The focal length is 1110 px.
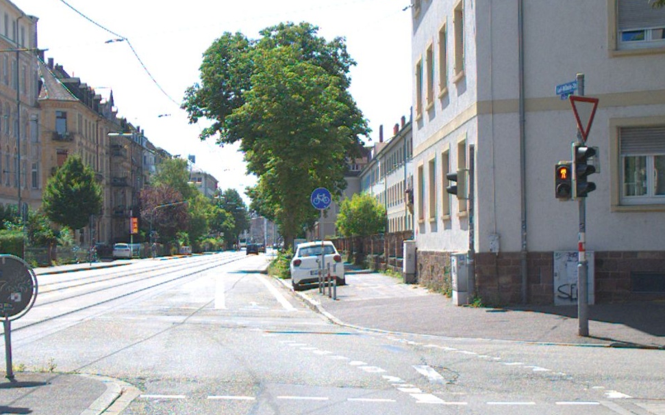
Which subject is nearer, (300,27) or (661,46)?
(661,46)

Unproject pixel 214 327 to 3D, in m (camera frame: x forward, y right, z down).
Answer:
(20.28, -2.18, 2.10)

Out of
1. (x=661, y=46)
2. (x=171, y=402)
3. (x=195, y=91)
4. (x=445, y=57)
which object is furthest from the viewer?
(x=195, y=91)

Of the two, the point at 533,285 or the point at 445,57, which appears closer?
the point at 533,285

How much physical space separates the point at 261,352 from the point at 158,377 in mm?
3147

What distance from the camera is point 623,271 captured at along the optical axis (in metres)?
22.5

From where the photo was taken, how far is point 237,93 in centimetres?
6078

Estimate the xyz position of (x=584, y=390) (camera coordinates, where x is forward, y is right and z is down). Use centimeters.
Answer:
(1196, 272, 189)

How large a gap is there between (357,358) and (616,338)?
538 centimetres

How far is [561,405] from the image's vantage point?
10892 mm

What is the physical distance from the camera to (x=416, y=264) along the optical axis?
3467 cm

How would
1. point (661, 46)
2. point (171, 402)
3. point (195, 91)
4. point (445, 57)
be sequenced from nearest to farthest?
point (171, 402) < point (661, 46) < point (445, 57) < point (195, 91)

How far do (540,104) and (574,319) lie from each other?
477 centimetres

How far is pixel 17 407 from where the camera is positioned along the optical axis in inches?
391

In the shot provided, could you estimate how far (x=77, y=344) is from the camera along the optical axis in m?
16.3

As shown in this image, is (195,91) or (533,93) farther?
(195,91)

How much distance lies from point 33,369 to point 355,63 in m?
52.3

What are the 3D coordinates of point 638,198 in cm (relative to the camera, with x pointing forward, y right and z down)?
(2266, 621, -17)

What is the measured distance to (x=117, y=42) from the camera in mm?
24177

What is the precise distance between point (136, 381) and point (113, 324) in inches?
341

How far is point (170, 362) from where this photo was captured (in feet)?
45.9

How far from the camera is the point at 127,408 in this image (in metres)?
10.3

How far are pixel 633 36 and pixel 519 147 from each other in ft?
16.4
